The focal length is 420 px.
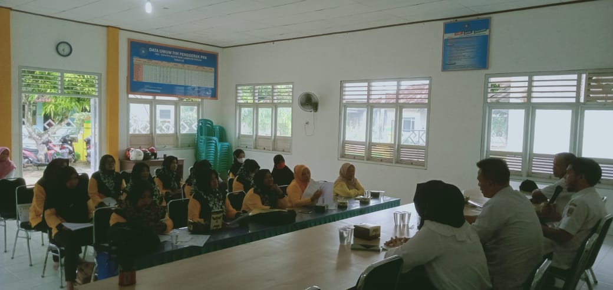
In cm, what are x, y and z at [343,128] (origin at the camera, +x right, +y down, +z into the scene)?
(75, -33, 850)

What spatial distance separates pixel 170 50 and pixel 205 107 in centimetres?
161

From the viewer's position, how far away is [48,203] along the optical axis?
13.1 feet

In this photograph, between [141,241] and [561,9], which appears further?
[561,9]

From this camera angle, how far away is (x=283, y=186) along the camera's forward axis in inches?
216

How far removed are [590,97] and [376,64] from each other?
3.40 meters

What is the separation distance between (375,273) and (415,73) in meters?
5.85

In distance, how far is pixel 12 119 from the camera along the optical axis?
24.0ft

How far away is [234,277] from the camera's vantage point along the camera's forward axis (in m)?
2.41

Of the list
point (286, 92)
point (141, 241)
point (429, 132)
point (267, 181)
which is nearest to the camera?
point (141, 241)

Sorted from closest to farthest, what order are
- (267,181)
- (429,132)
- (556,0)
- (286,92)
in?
(267,181), (556,0), (429,132), (286,92)

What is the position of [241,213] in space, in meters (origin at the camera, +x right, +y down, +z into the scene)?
(-0.66, 0.70, 4.34)

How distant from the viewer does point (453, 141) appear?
22.9 feet

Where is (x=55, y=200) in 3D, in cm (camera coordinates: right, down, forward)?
(-241, 53, 404)

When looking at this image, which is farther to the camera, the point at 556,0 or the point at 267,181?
the point at 556,0

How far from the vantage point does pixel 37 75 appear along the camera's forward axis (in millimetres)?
7613

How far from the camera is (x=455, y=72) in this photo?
22.6ft

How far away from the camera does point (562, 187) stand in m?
3.99

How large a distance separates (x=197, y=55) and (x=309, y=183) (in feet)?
20.9

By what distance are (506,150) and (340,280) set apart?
5132 mm

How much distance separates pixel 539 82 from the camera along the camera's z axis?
20.4 ft

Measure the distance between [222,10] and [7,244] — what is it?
14.5 ft

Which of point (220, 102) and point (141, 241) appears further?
point (220, 102)
